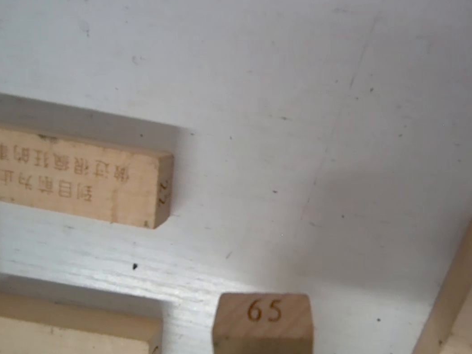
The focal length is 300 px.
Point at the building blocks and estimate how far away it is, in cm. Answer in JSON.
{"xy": [57, 173], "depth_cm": 10.0}
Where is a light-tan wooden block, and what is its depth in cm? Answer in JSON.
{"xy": [262, 327], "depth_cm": 7.3}
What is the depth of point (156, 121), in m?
0.11
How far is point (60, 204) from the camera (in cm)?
10.3
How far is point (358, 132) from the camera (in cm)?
10.8
